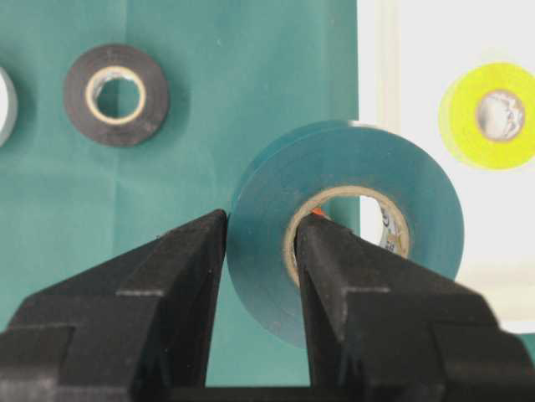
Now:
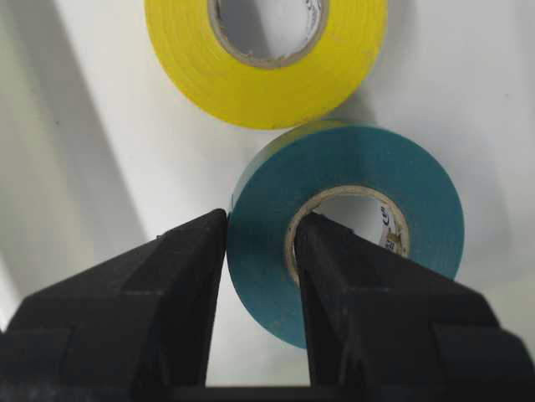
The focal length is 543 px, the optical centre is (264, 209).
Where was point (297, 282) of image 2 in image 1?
moved
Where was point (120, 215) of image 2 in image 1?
hidden
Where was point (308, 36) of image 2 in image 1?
[510, 133]
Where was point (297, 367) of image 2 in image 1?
hidden
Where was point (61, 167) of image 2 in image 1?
hidden
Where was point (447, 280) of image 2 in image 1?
on the gripper
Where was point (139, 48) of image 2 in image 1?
[429, 114]
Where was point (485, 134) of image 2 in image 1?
out of view
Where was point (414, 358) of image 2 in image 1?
on the gripper
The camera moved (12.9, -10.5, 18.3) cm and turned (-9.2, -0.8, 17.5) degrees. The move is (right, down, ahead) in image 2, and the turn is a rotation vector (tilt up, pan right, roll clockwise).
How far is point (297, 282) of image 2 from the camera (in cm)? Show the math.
Match in image 1: it moved, so can't triangulate
Depth by eye ~ 15.0 cm
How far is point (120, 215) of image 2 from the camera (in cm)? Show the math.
Match in image 1: hidden, so can't triangulate
Depth by eye ~ 18.9 cm
